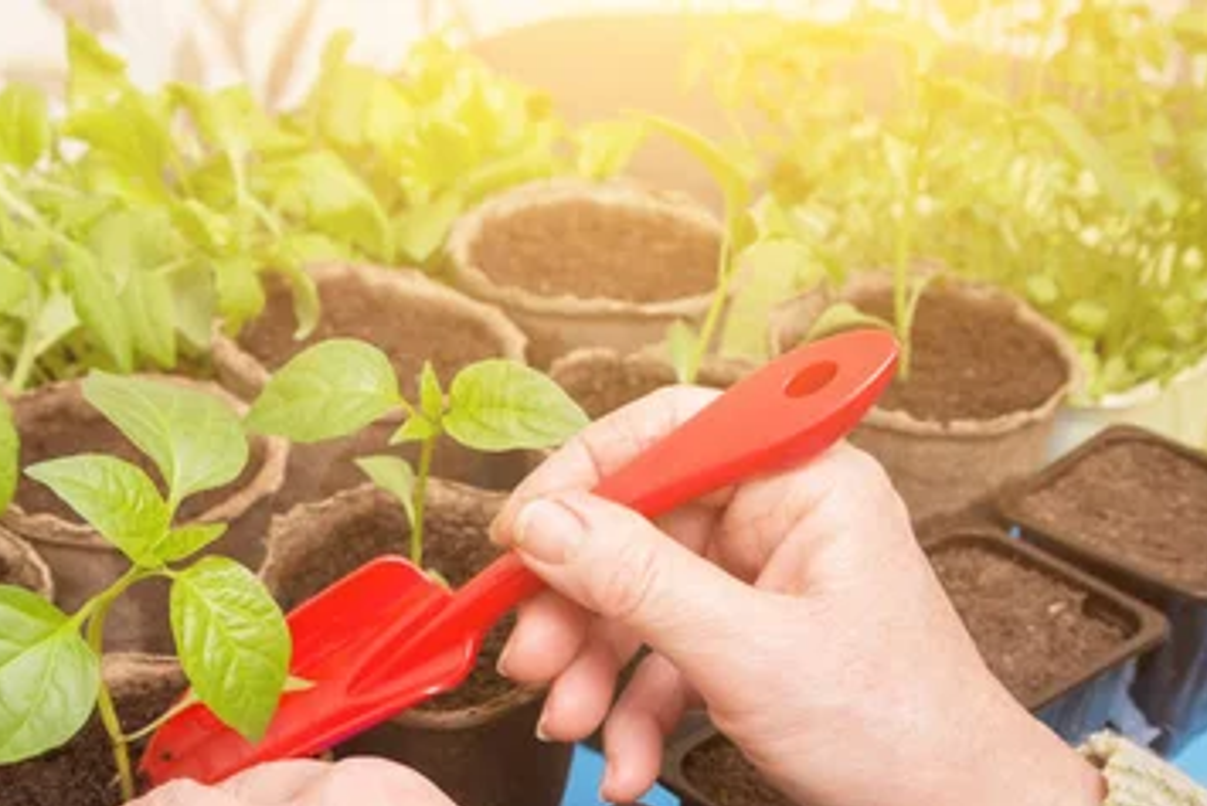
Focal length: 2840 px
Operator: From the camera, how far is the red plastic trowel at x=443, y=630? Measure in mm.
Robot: 560 mm
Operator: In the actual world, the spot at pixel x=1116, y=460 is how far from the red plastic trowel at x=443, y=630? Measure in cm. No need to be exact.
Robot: 26 cm
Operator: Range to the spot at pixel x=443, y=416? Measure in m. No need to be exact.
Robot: 0.58 m
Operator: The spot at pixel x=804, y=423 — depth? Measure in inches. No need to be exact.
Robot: 21 in
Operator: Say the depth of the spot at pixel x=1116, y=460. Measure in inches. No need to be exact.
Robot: 29 in
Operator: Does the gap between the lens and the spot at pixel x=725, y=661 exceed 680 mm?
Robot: No
